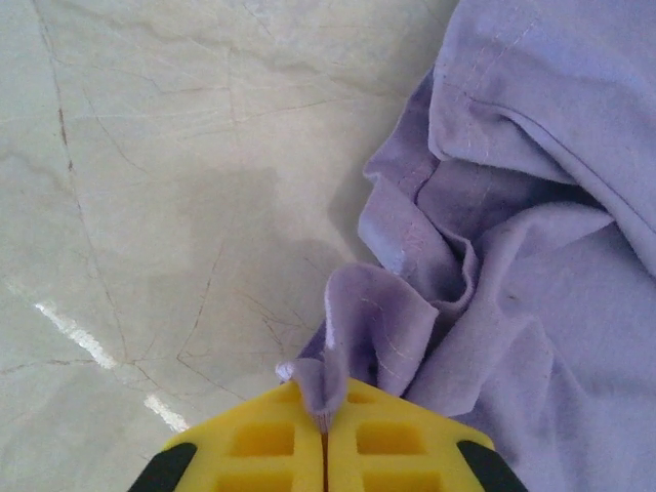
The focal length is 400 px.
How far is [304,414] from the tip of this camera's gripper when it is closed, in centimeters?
2.1

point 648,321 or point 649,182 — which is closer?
point 649,182

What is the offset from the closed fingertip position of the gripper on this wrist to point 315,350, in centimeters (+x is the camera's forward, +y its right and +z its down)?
(4.3, -0.3, -0.1)

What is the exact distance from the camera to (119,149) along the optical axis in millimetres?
119

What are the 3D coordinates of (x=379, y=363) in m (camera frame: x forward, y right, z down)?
(0.111, 0.016, 0.032)

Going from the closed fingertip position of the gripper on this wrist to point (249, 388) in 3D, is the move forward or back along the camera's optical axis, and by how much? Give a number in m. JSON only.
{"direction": "forward", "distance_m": 0.042}

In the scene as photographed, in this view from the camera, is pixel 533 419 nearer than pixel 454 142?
No

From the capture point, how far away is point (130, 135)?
11.9cm

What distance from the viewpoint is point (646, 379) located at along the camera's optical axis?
166 millimetres

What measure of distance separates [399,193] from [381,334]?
1.73 inches

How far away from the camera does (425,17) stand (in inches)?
5.31

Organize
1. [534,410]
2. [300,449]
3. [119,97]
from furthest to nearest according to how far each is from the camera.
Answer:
[534,410]
[119,97]
[300,449]

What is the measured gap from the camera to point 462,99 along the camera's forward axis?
12.4 cm

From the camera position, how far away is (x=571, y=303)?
0.512ft

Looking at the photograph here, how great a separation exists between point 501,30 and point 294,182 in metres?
0.078

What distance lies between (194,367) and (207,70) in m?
0.094

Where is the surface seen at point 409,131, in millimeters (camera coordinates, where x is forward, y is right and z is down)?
(133, 29, -38)

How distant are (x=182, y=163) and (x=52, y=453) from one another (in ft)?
0.323

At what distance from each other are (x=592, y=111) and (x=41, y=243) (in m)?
0.173

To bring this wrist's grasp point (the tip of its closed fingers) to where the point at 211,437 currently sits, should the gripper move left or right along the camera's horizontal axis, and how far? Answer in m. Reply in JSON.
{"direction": "left", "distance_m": 0.019}

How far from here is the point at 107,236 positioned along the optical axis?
0.120m

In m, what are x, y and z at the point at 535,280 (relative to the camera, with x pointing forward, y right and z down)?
(0.151, 0.080, 0.012)

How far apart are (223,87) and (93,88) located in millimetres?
37

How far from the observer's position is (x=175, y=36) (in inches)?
4.67

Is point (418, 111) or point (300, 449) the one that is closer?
point (300, 449)

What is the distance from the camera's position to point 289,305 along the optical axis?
0.135 metres

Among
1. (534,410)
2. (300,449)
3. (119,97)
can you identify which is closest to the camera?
(300,449)
